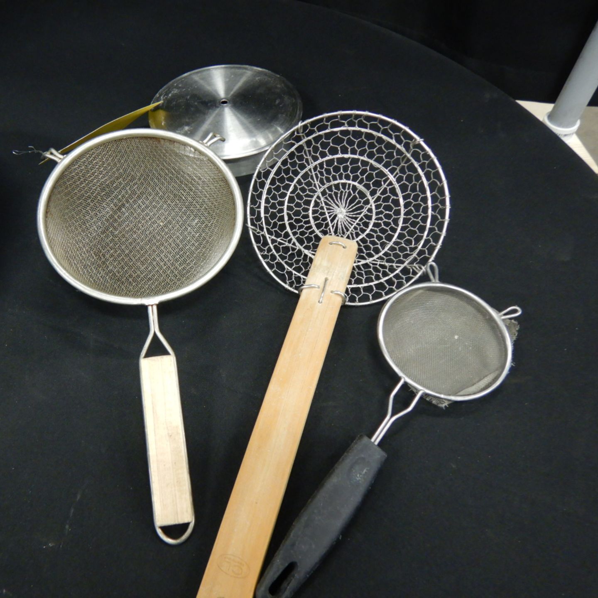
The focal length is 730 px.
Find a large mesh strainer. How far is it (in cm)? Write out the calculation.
Location: (143, 260)
Edges: (130, 129), (178, 540)
Span in the image = √((178 − 130)² + (540 − 129)²) = 414 px
Real span ≈ 40.2 cm
Distance = focal length × real span / span in the image = 730 × 40.2 / 414 = 70.9 cm
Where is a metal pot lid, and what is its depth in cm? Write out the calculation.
Location: (229, 108)
Edges: (151, 111), (301, 109)
Span in the image = √((301 − 151)² + (111 − 109)²) = 150 px
Real span ≈ 16.1 cm
Distance = focal length × real span / span in the image = 730 × 16.1 / 150 = 78.4 cm
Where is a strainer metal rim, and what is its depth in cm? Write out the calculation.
Location: (125, 135)
Edges: (37, 219), (243, 209)
Span in the image = √((243 − 37)² + (219 − 209)²) = 206 px
Real span ≈ 19.0 cm
Distance = focal length × real span / span in the image = 730 × 19.0 / 206 = 67.3 cm
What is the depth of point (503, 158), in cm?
76.8
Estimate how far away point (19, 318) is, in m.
0.712
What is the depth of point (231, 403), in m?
0.658
